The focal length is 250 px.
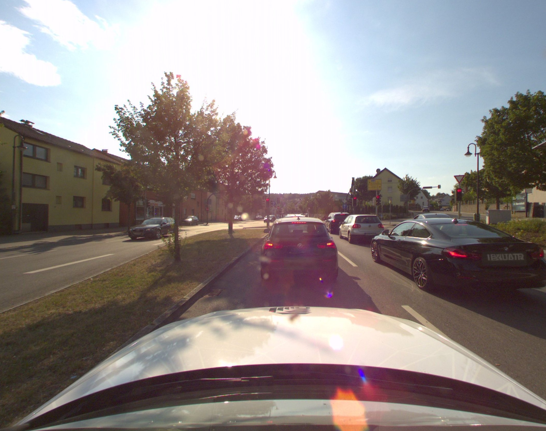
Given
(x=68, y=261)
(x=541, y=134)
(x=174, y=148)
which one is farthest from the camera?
(x=541, y=134)

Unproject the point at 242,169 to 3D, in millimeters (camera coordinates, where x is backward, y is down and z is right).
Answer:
(-16111, -2952, -1924)

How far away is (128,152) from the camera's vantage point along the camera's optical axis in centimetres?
715

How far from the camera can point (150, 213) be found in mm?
39049

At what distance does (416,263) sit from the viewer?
16.6ft

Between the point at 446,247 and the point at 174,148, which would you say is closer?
the point at 446,247

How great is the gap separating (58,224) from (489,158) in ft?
104

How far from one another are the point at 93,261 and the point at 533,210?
49.7 meters

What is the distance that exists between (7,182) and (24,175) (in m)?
1.06

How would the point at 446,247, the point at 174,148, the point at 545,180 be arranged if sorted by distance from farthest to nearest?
the point at 545,180 > the point at 174,148 > the point at 446,247

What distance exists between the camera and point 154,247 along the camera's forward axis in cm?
1198

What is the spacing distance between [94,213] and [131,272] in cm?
2415

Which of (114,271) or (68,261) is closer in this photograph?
(114,271)

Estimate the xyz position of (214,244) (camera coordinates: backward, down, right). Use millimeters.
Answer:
(-12503, 1392, -2833)

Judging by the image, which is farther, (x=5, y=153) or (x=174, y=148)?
(x=5, y=153)

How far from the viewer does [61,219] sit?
2221 cm

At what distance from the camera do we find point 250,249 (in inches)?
412

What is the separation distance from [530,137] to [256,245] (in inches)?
628

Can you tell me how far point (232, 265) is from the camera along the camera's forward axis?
7.41 m

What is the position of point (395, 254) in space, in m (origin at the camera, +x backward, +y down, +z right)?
(-8.01, 1.26, 4.03)

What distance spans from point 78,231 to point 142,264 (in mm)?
21173

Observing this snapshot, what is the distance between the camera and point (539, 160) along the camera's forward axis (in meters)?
12.8

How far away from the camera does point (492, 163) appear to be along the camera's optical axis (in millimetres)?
13155
